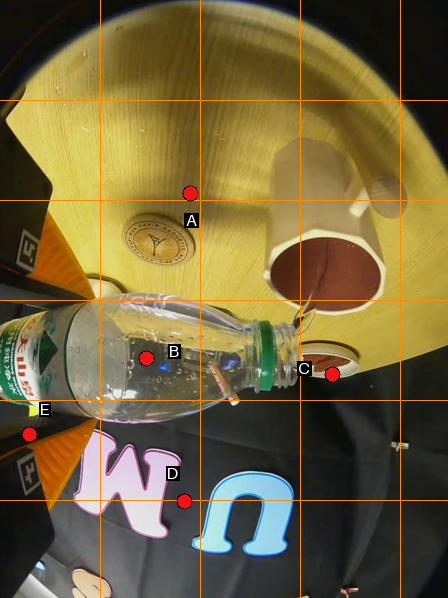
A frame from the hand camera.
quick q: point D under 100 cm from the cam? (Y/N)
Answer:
Y
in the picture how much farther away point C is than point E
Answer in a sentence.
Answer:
Relative to point E, point C is further back by 54.3 cm.
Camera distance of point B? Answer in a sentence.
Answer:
In camera coordinates, point B has a depth of 9.1 cm.
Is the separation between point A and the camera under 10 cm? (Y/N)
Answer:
N
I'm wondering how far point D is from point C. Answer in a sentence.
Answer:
In the real scene, point C and point D are separated by 59.6 cm, point to point.
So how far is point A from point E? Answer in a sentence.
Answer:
The distance separating point A and point E is roughly 22.8 cm.
